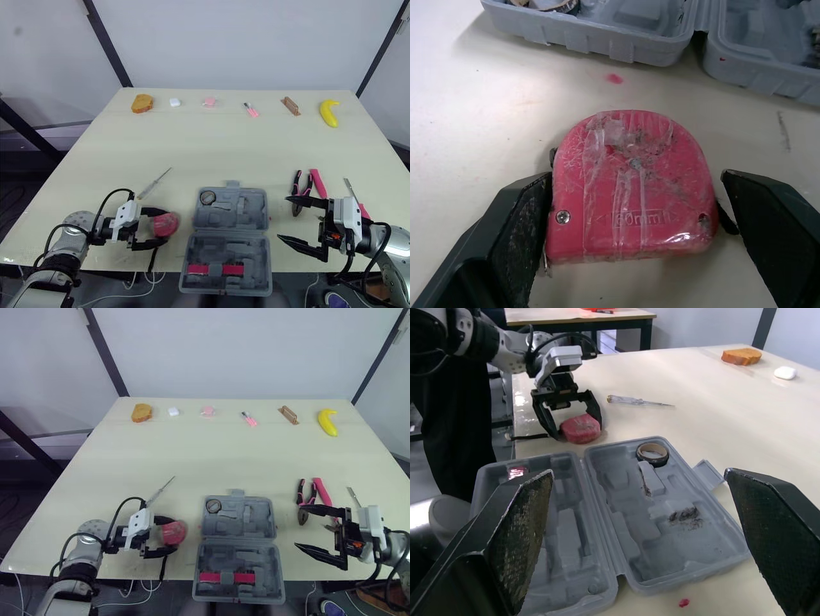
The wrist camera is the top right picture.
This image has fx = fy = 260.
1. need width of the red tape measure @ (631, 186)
5.5 cm
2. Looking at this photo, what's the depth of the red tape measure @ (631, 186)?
8.6 cm
